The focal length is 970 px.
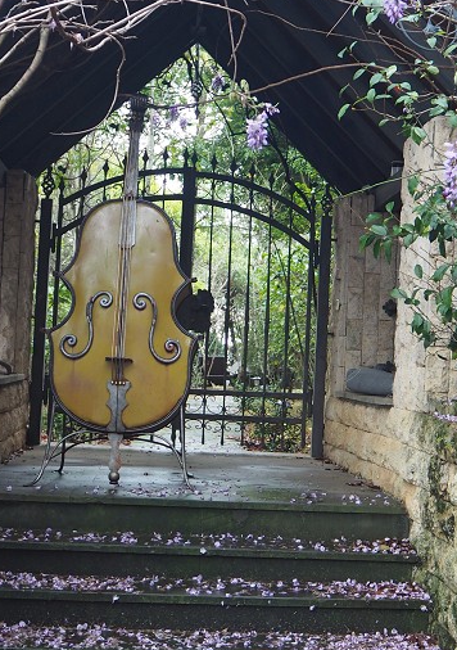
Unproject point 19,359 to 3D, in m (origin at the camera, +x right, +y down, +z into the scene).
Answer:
(-1.38, 0.23, 6.49)

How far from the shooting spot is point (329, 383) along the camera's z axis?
6.66 m

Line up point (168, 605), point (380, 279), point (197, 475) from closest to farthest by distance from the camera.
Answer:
1. point (168, 605)
2. point (197, 475)
3. point (380, 279)

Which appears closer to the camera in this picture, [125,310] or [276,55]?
[125,310]

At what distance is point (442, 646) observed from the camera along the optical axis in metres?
3.77

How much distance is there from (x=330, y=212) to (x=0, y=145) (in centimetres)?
225

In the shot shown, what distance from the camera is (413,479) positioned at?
4361mm

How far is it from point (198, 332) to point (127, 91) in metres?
1.72

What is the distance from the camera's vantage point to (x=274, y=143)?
265 inches

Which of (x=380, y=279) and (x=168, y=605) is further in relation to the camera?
(x=380, y=279)

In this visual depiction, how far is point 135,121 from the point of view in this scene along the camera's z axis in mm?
4402

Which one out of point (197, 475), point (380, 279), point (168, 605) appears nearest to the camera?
point (168, 605)

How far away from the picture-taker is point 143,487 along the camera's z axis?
187 inches

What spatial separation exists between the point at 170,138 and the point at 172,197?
1167mm

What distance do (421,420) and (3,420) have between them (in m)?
2.52

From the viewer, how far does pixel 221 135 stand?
742cm

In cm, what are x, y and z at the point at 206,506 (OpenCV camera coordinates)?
(-10, 81, 435)

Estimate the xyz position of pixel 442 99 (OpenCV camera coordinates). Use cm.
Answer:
(79, -83, 357)

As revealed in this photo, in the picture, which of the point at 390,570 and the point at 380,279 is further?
the point at 380,279

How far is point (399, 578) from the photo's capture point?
4.15m

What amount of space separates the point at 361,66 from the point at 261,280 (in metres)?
5.31

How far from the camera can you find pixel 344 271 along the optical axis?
6411 mm

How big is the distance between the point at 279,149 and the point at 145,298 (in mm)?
2597
